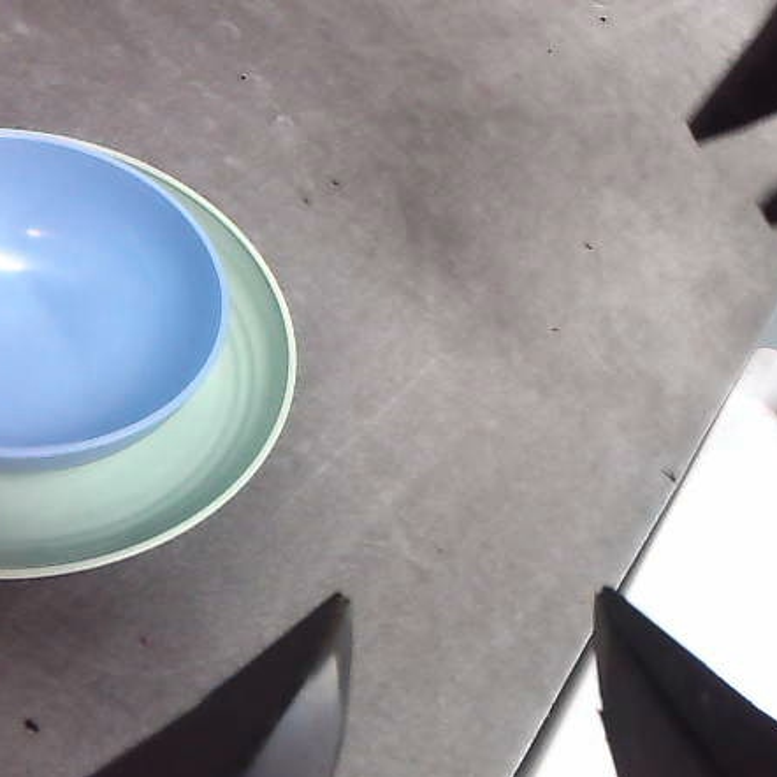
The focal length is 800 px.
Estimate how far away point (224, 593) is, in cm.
31.5
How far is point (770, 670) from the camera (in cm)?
40.8
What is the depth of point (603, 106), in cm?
59.5
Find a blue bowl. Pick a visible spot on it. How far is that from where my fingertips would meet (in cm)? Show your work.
Where the fingertips would meet: at (481, 614), depth: about 12.3 cm
Blue bowl: at (65, 297), depth: about 31.8 cm
Ahead = object depth - fingertip depth = 31.8 - 12.3 = 19.5 cm
Right of the fingertips: about -16.3 cm
Down from the fingertips: about -7.9 cm
Distance = sqrt(ahead^2 + right^2 + down^2) = sqrt(19.5^2 + (-16.3)^2 + (-7.9)^2) = 26.6 cm
